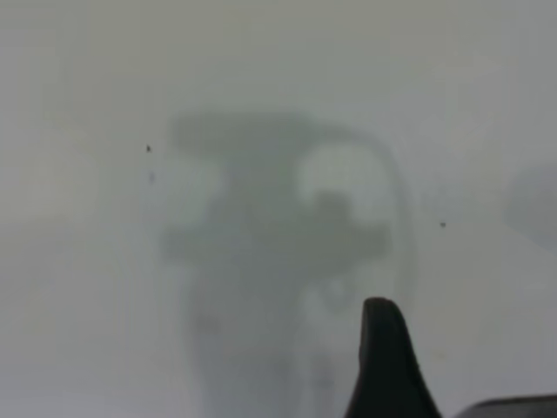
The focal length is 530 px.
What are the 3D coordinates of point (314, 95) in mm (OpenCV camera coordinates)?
(21, -84, 373)

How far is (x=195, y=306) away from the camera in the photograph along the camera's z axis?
39.2 cm

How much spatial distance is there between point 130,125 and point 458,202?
23.8 centimetres

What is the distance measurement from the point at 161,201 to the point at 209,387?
144 millimetres

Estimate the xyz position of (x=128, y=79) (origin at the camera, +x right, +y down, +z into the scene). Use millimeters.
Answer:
(-108, -94, 371)

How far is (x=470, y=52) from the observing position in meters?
0.370

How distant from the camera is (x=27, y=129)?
1.229ft

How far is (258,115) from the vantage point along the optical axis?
0.375 metres

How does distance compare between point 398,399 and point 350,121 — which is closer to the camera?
point 398,399

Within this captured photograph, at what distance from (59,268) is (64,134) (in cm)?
9.6

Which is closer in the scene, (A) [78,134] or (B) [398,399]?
(B) [398,399]

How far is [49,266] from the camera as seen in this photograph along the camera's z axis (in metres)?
0.387

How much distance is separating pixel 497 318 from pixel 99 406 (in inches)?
11.87

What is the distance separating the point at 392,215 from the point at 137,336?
0.678 ft

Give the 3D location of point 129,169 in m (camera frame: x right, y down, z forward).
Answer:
(-0.110, -0.033, 0.379)

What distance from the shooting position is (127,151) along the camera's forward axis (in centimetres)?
37.7

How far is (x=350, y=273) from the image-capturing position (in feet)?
1.281

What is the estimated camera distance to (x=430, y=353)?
398mm

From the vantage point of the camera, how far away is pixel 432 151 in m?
0.379

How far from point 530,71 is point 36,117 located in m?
0.344
